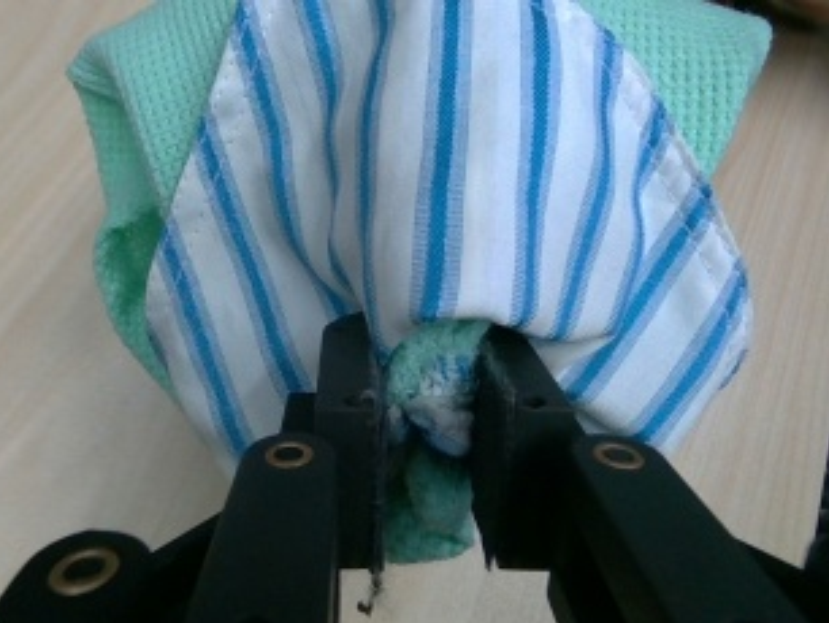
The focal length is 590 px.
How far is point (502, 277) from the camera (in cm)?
8.4
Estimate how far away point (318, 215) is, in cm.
9.9
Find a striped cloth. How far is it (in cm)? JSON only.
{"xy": [440, 172], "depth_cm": 8.2}
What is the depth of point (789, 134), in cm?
27.0
